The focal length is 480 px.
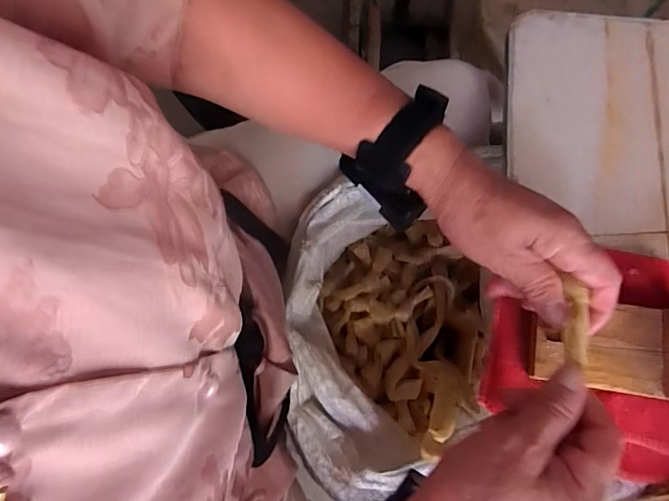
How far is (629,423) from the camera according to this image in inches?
12.73

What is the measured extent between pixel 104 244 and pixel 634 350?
330mm

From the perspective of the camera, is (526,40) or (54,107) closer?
(54,107)

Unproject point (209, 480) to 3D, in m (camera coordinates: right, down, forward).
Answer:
(-0.059, 0.109, 0.235)

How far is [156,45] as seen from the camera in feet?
0.903

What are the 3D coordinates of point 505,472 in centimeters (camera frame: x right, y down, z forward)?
(8.3, 10.8, 23.3)

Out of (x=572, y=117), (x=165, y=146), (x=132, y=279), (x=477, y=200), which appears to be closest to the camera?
(x=132, y=279)

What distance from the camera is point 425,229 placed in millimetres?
553

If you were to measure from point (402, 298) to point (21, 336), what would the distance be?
1.306 ft

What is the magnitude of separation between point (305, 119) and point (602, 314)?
8.44 inches

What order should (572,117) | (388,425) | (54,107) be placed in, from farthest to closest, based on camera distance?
(388,425)
(572,117)
(54,107)

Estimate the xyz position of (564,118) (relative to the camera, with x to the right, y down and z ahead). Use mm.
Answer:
(186, -107, 375)

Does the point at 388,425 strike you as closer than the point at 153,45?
No

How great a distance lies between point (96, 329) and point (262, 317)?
0.161 meters

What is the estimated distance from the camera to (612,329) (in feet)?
1.064

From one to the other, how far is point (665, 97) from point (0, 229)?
17.64 inches

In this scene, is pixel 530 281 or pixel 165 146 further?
pixel 530 281

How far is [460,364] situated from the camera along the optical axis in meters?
0.516

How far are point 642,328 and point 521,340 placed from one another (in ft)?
0.268

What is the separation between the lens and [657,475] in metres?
0.318

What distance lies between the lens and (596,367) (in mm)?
319

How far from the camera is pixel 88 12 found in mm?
200

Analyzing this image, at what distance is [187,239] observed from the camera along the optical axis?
0.220 metres
